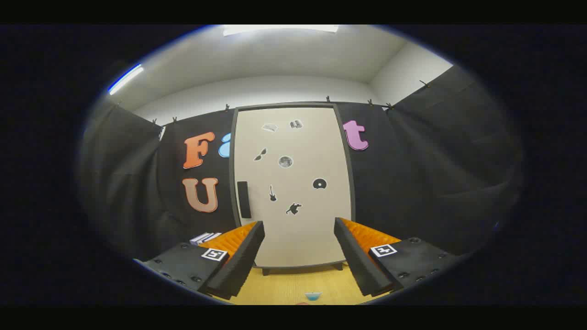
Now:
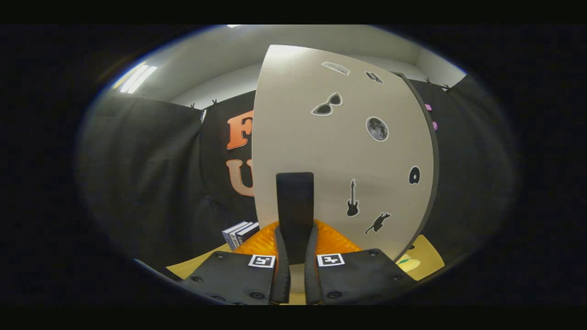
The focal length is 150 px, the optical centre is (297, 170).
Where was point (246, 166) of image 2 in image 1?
[201, 184]
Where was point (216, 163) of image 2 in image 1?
[172, 182]
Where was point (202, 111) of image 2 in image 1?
[162, 127]
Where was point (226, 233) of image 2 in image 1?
[194, 241]
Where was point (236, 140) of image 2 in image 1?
[192, 160]
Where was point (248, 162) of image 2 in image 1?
[203, 181]
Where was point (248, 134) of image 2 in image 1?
[203, 156]
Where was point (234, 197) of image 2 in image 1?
[191, 213]
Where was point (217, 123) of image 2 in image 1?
[175, 142]
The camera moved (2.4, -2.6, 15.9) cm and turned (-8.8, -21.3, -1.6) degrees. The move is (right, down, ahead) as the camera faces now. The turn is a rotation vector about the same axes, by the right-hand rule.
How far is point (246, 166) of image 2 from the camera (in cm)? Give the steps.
Match in image 1: (201, 184)
Lens distortion: too large to triangulate
Depth ~ 92.7 cm
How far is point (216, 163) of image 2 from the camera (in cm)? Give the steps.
Match in image 1: (172, 182)
Lens distortion: too large to triangulate
Depth ~ 102.3 cm
